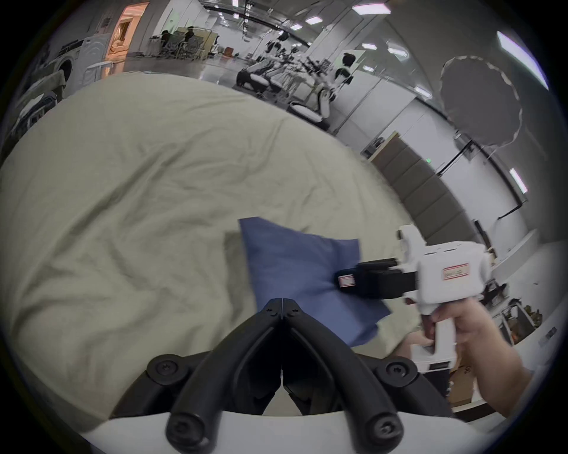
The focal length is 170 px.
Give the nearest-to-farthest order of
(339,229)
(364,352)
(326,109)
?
1. (364,352)
2. (339,229)
3. (326,109)

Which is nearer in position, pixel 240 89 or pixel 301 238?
pixel 301 238

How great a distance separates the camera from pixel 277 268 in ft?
0.695

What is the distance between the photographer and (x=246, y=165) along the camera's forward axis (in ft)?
1.047

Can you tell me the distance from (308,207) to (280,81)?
17.976 ft

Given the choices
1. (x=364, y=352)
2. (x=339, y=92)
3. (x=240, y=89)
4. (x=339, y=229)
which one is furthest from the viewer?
(x=339, y=92)

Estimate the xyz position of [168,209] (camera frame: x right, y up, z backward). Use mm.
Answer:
(-148, 23, -182)

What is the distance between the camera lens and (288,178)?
366 mm

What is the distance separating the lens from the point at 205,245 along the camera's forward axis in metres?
0.184

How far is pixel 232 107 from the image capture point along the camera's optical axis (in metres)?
0.492

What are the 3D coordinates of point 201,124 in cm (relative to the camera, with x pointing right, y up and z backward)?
(-20.4, 25.5, -33.1)

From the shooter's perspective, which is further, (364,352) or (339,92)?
(339,92)

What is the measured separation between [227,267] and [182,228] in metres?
0.073

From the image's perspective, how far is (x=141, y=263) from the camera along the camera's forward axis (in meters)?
0.131

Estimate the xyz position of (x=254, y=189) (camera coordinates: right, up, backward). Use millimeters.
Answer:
(-52, 66, -286)

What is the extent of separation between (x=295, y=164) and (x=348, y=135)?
10.773 ft

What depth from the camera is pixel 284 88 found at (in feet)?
12.416

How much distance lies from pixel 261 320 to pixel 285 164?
383 mm

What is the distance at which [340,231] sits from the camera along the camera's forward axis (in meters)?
0.349

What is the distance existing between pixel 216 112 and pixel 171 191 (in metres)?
0.375

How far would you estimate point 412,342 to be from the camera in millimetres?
231

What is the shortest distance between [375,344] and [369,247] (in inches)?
9.09
